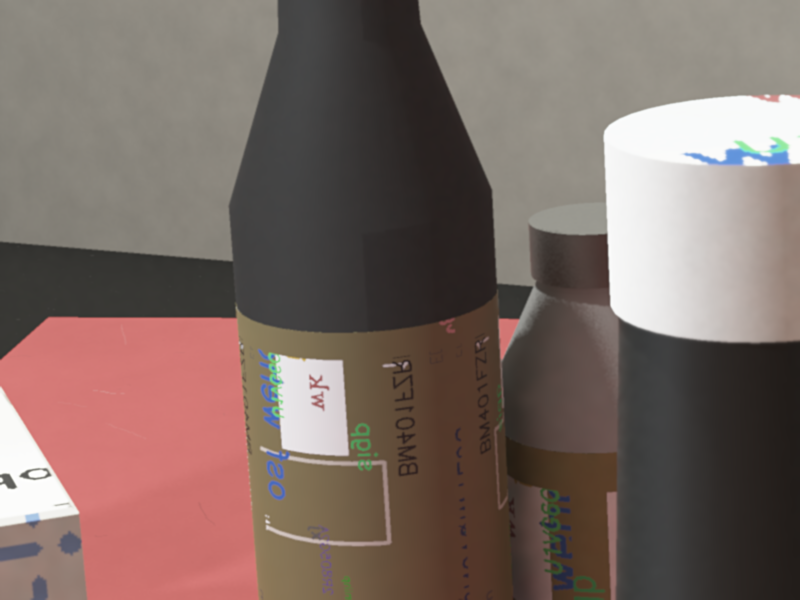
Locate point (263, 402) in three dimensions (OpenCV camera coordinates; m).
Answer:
(-0.031, 0.023, 0.641)

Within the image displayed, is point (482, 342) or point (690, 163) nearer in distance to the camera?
point (690, 163)

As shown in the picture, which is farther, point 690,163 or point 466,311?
point 466,311

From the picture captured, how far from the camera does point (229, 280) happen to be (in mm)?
4335

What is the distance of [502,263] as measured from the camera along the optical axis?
4219 millimetres

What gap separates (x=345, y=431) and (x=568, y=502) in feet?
0.22

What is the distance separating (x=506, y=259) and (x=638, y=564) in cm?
393.7

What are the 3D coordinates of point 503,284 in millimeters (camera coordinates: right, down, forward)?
(154, -23, 4224)

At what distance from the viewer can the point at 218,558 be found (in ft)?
2.68

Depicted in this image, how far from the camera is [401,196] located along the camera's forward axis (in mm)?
619

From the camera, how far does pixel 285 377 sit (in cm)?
63.3

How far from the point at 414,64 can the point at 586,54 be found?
345.9cm

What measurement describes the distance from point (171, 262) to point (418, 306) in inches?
151.59

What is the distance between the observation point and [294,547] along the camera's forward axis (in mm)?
644

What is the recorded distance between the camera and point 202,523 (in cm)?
84.5

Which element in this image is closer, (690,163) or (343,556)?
(690,163)

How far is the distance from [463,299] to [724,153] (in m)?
0.37

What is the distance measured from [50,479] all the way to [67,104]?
164.34 inches

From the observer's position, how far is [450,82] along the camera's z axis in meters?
4.18

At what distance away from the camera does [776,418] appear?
268mm

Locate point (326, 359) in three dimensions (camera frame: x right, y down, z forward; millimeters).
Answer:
(-16, 13, 626)
